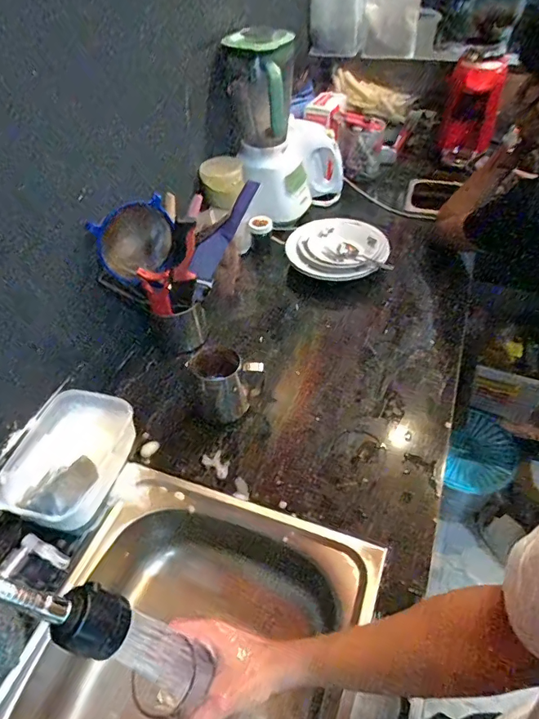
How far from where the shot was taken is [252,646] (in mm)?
463

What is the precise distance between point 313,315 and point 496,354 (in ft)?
2.872

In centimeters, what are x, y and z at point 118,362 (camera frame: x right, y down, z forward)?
(-27.0, 0.5, 82.5)

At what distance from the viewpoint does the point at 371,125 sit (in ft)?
3.958

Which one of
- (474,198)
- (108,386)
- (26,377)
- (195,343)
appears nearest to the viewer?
(26,377)

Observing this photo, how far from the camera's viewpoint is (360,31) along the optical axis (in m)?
1.321

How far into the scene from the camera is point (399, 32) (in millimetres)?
1221

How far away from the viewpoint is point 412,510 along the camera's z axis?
0.665 metres

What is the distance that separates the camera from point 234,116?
98.0 cm

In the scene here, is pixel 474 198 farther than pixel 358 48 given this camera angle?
No

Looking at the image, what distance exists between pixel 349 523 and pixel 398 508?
77 mm

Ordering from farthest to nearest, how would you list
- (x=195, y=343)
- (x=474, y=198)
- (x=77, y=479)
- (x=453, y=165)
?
(x=453, y=165) > (x=474, y=198) > (x=195, y=343) > (x=77, y=479)

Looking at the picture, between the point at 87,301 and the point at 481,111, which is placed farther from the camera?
the point at 481,111

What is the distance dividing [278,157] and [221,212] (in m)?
0.193

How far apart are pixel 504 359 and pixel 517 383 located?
0.227m

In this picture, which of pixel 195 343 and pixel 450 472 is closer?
pixel 195 343

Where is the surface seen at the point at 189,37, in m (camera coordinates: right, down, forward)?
(-0.148, -0.593, 0.853)

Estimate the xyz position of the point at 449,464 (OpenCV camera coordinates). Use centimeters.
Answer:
(52.8, 30.8, 135.8)

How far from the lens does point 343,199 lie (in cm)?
128.4

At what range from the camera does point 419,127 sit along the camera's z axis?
1.371m

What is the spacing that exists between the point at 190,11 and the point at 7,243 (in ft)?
1.785

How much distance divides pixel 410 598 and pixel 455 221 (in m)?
0.942

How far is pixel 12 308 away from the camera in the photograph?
0.703m
